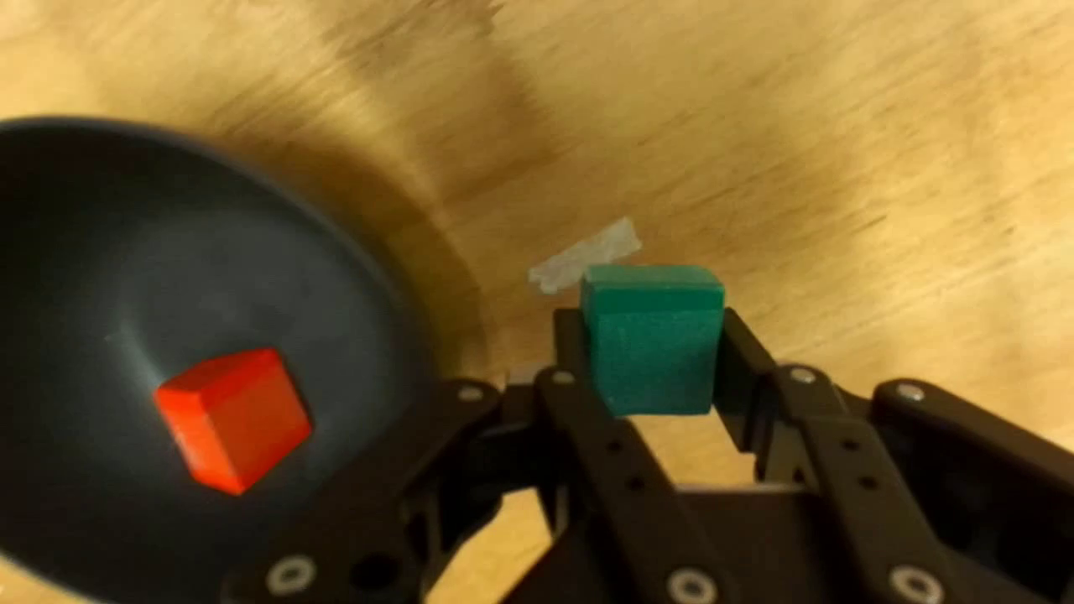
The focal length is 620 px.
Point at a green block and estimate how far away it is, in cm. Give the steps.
Location: (659, 360)
Endpoints: (588, 340), (720, 340)
Apparent size = 720 − 588 = 132 px
Physical size ≈ 3.2 cm
Distance from the camera = focal length × physical size ÷ apparent size = 620 × 3.2 ÷ 132 = 15.0 cm
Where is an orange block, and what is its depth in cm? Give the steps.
Location: (233, 419)
Endpoints: (207, 360), (266, 473)
Apparent size = √((266 − 207)² + (473 − 360)²) = 127 px
Physical size ≈ 4.8 cm
Distance from the camera = focal length × physical size ÷ apparent size = 620 × 4.8 ÷ 127 = 23.4 cm
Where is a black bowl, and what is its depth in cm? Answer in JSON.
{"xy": [202, 268], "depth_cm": 22.9}
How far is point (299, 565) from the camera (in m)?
0.08
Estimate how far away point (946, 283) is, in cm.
21.9
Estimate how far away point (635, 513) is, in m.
0.08
